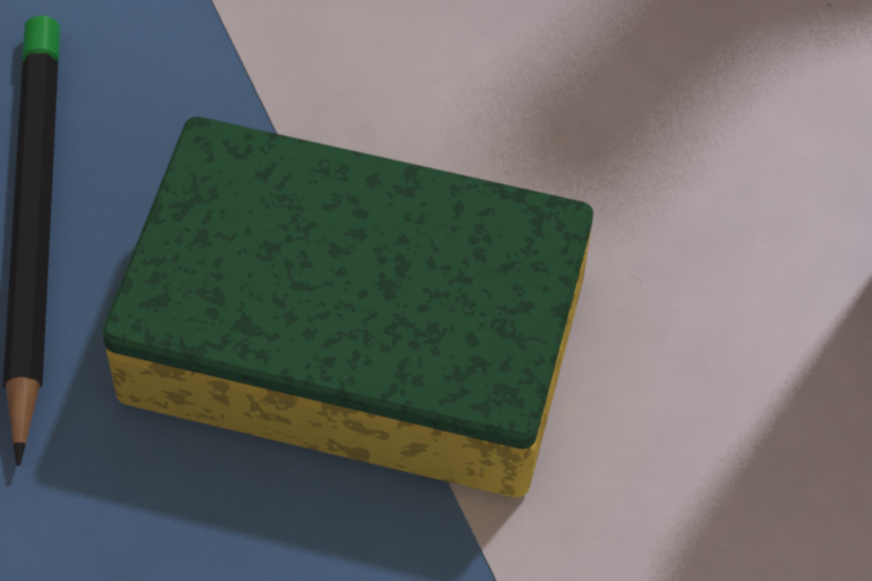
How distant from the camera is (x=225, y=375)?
0.405m

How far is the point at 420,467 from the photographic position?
1.368ft

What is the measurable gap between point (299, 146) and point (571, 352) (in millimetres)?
72

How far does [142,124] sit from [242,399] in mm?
87

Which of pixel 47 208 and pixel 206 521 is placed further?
pixel 47 208

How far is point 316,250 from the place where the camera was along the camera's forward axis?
0.417 meters

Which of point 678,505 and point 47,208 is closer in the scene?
point 678,505

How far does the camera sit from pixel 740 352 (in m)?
0.439

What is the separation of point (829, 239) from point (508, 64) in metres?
0.085

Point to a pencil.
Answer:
[31,226]

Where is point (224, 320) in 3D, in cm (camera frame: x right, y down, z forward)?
(-4.2, 0.6, 40.8)

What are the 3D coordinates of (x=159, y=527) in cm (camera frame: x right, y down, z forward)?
(-5.6, 4.8, 41.5)

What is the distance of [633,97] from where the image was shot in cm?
47.5

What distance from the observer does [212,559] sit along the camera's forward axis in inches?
16.22

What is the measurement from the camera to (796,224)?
45.7 centimetres

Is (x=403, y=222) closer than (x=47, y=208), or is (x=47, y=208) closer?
(x=403, y=222)

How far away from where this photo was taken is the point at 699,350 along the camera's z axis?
1.442 feet

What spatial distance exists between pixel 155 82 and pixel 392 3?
59 mm
